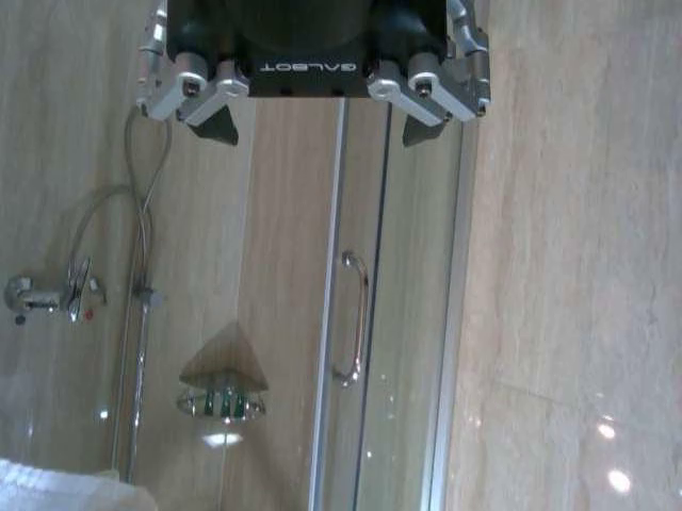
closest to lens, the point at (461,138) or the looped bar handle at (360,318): The looped bar handle at (360,318).
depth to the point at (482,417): 32.5 in.
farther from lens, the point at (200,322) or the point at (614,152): The point at (200,322).
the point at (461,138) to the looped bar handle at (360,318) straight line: 19.6 in.
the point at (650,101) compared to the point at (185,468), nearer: The point at (650,101).
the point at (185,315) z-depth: 47.1 in.
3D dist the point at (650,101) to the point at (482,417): 23.8 in.
